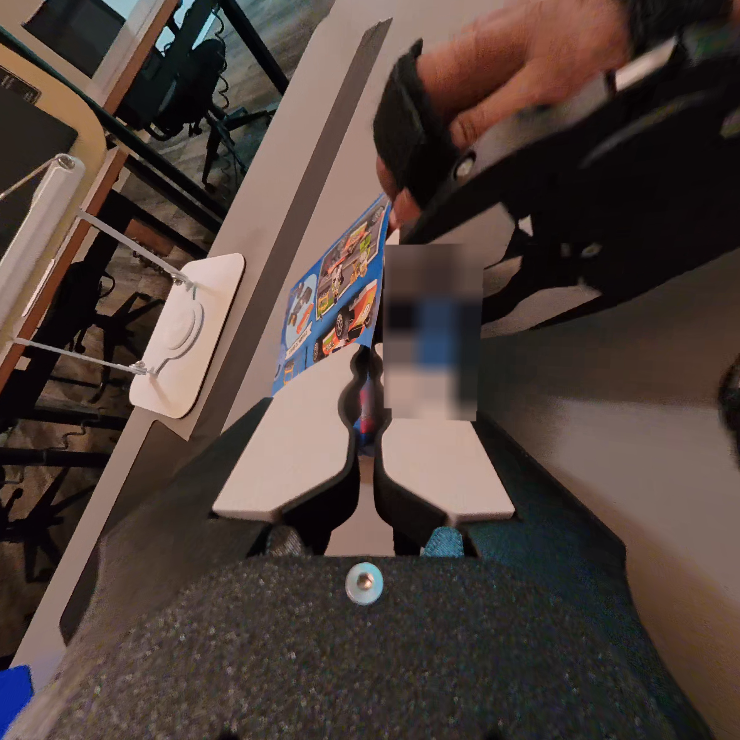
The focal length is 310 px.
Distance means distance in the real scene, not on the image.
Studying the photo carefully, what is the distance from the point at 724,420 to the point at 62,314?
1.956m

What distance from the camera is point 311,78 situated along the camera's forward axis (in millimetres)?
473

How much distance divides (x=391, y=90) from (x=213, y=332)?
0.346 meters

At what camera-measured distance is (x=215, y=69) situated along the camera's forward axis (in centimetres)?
175.4

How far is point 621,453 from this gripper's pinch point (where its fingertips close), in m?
0.145

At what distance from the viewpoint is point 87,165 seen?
1.007 ft

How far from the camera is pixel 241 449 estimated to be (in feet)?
0.252

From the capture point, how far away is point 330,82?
0.443m

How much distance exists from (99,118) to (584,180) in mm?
1520

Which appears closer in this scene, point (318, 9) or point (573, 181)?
point (573, 181)

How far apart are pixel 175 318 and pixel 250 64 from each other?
350.3cm

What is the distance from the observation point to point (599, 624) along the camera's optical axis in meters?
0.049

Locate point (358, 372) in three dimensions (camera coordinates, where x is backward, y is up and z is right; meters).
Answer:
(-0.113, -0.001, -0.004)

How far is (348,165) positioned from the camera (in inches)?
14.17

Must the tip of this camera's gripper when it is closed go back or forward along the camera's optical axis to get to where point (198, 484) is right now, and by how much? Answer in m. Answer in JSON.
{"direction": "back", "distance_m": 0.076}

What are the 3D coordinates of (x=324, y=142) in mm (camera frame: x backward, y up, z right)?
(-400, 293, -59)

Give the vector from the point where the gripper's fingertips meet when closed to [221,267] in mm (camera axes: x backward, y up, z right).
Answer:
(-284, 132, -203)

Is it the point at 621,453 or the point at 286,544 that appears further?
the point at 621,453

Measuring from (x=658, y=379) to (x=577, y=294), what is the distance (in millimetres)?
72

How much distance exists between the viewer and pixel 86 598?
353 mm

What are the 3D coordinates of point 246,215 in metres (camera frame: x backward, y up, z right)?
(-0.445, 0.222, -0.178)

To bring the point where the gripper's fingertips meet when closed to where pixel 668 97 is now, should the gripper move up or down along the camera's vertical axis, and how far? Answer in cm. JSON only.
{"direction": "up", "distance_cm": 5.7}

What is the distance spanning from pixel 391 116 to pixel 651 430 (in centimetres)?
19.1

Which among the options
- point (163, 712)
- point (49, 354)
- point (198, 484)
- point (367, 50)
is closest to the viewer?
point (163, 712)

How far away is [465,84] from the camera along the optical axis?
0.108 metres

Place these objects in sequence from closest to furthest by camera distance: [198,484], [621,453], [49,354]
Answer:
[198,484], [621,453], [49,354]

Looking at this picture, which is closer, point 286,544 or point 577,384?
point 286,544
